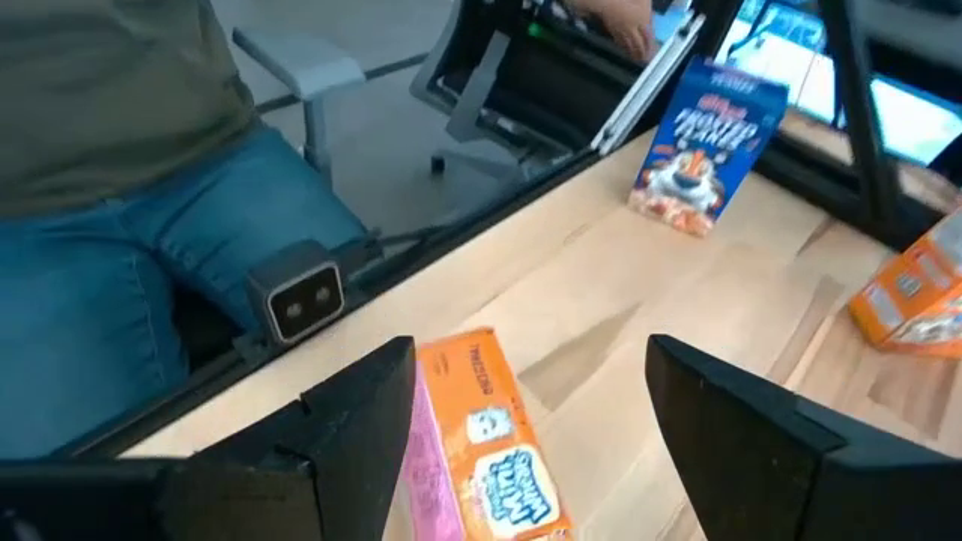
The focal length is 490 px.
If the camera had to dodge the blue cereal box at (726, 107), which way should it dodge, right or left? left
Would a small pan to the right move the blue cereal box at (726, 107) closer to the edge of the picture? no
